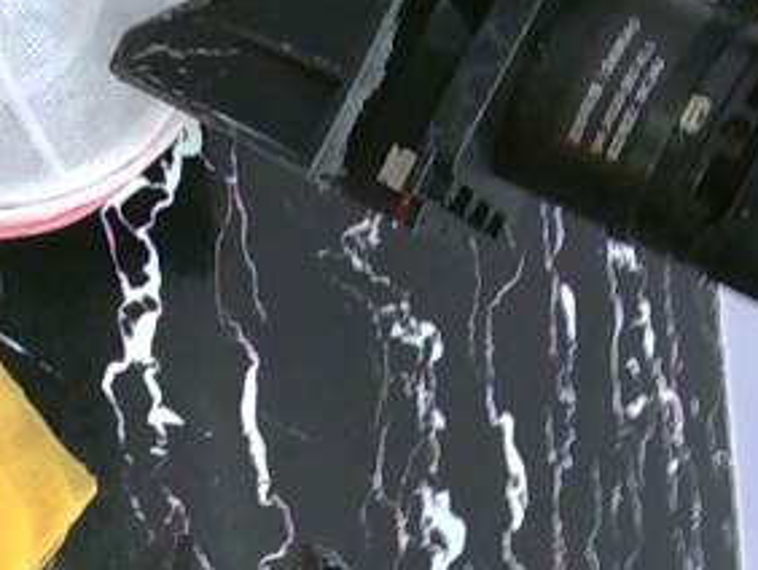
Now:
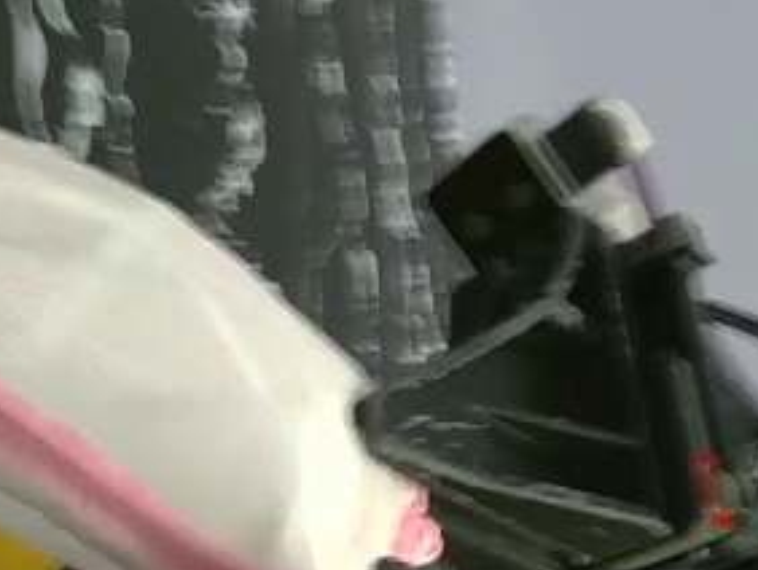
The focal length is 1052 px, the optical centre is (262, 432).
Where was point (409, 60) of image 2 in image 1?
hidden
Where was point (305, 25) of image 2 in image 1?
hidden
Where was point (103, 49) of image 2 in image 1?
hidden
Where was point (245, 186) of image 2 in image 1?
hidden
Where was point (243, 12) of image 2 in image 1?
hidden
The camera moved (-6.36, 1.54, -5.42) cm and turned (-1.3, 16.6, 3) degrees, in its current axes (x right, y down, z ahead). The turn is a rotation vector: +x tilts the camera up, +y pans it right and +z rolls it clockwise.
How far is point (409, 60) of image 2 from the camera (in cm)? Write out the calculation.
Same point in image 1: hidden, so can't triangulate
Estimated depth ≈ 60.0 cm
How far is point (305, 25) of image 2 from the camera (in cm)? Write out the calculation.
Same point in image 1: hidden, so can't triangulate
Estimated depth ≈ 49.6 cm
